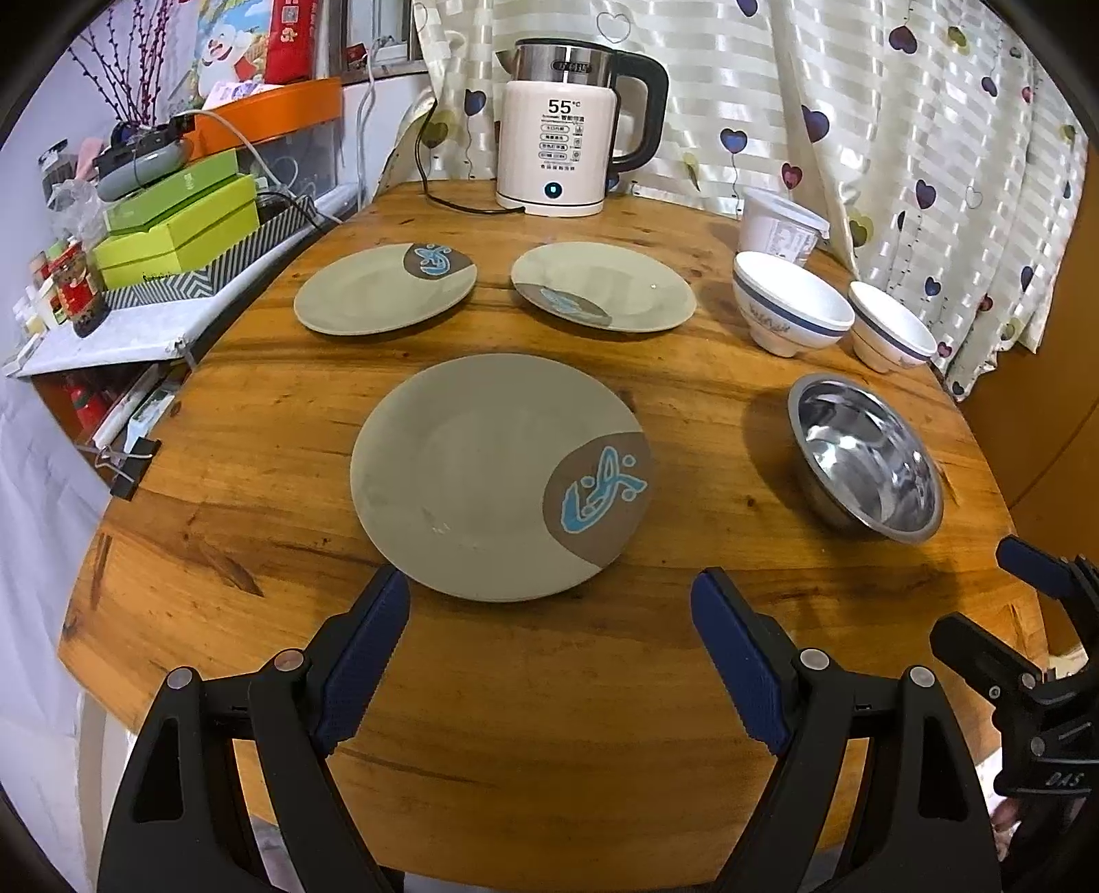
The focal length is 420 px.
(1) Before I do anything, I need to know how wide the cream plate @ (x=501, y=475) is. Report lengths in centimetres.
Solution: Around 15 centimetres, I'd say.
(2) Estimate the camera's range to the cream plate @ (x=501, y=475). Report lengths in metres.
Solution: Around 0.21 metres.
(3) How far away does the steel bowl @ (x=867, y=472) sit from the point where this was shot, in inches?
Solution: Its depth is about 9 inches.
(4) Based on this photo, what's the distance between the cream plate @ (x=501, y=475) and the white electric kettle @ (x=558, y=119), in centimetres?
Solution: 42 centimetres
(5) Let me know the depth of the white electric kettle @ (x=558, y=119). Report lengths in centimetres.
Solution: Its depth is about 36 centimetres.
